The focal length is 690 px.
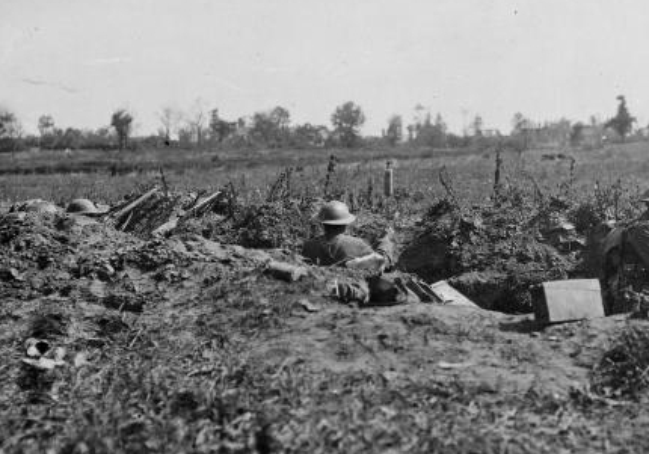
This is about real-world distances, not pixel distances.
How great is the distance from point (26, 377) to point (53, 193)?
18349mm

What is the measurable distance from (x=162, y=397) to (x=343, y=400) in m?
1.07

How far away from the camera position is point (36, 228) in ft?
27.9

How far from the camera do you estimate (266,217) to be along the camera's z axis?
11874 millimetres

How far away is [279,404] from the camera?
393 centimetres

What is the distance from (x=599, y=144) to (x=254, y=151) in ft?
76.4

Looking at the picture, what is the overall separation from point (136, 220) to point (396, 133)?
202ft

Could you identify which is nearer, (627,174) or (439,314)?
(439,314)

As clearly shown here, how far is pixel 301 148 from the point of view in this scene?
50306mm

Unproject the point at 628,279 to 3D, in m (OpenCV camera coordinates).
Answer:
(2.92, 0.51, 6.44)

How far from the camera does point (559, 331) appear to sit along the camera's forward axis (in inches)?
208

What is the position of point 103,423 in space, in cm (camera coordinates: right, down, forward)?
(-118, 105, 382)

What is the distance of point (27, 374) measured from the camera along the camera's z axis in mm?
4966

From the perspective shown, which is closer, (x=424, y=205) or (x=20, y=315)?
(x=20, y=315)

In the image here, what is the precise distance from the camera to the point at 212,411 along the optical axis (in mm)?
3871

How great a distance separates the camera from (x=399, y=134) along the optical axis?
244ft

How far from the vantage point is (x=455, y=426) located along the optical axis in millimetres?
3692

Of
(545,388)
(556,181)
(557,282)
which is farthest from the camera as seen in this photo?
(556,181)

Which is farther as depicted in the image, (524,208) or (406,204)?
(406,204)

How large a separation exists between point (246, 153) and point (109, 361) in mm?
41035

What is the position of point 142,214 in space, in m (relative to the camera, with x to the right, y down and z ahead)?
(-3.34, -0.22, 13.17)

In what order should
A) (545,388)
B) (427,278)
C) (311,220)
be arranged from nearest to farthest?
(545,388) → (427,278) → (311,220)

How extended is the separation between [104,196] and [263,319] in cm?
1554
